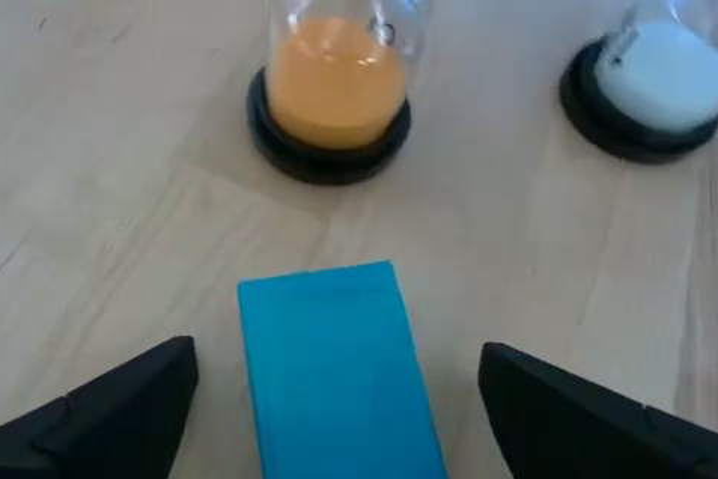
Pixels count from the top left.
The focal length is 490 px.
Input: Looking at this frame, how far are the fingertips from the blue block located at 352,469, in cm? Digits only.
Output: 2.8
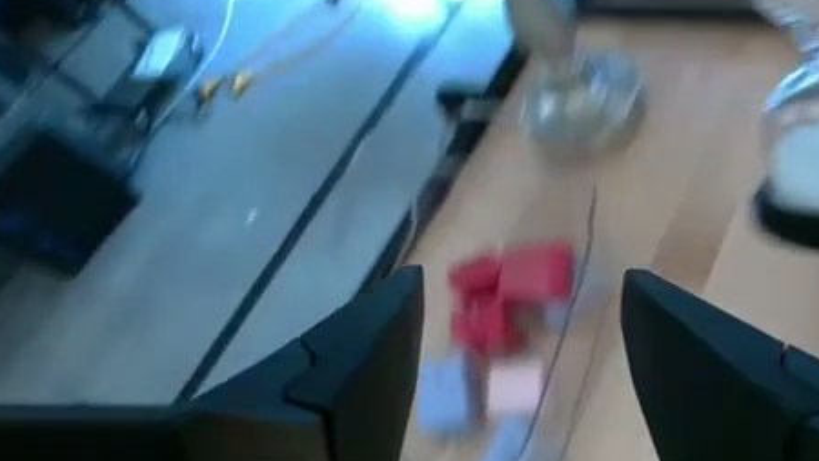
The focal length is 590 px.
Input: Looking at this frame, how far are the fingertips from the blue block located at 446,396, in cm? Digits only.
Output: 39.4
